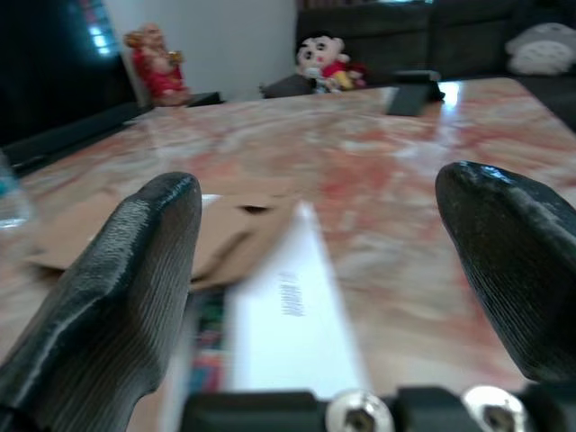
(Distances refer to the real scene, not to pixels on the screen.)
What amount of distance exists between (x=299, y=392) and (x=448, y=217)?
2.53 inches

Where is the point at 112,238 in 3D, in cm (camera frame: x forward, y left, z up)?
(6.3, 2.9, -0.4)

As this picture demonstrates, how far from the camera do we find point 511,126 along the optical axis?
50.5 centimetres

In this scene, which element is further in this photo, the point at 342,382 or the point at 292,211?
the point at 292,211

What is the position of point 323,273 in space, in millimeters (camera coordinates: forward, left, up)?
(248, -26, -41)

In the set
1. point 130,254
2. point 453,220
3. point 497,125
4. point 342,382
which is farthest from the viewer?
point 497,125

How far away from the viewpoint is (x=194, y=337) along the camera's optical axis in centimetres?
23.2

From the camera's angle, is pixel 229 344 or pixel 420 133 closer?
pixel 229 344

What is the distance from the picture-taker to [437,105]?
25.56 inches

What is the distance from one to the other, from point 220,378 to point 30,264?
299 millimetres

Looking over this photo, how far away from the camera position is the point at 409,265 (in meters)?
0.285

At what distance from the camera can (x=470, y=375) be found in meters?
0.198

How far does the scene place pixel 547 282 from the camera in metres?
0.061

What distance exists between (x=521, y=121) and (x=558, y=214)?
0.551 m

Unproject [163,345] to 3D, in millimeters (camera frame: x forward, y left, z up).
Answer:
(70, 23, -25)

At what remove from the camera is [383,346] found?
225 mm

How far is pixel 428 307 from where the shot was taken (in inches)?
9.65

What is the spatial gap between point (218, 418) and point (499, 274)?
0.199 ft

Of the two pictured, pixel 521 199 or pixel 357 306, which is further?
pixel 357 306

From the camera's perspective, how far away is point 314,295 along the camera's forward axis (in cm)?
23.0

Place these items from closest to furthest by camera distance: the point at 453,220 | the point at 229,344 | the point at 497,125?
1. the point at 453,220
2. the point at 229,344
3. the point at 497,125

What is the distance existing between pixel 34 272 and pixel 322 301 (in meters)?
0.306
